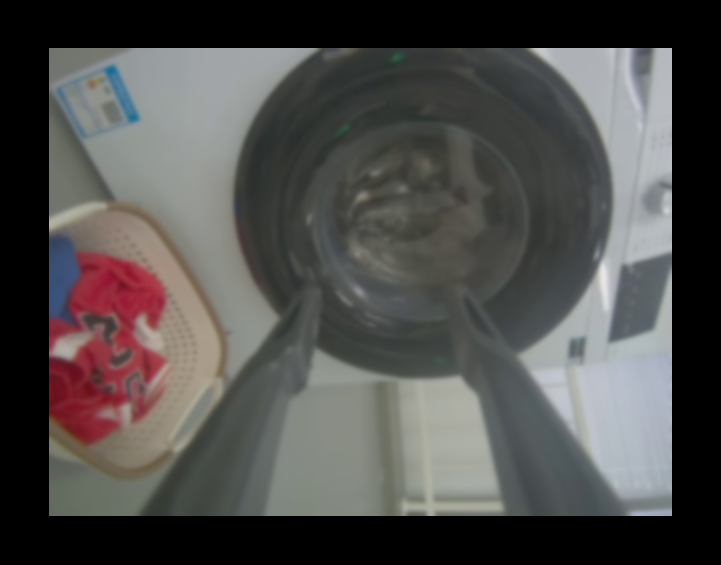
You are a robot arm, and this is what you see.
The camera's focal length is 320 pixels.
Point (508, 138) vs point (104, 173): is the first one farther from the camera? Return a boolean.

false

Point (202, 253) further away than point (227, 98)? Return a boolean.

true

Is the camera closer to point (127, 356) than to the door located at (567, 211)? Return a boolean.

false

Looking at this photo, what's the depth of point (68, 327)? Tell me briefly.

The image puts point (68, 327) at a depth of 14.8 in.

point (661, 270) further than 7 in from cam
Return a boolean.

true

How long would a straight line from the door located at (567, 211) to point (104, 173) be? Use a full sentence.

The real-world distance between the door located at (567, 211) and point (104, 173) is approximately 26.2 in.

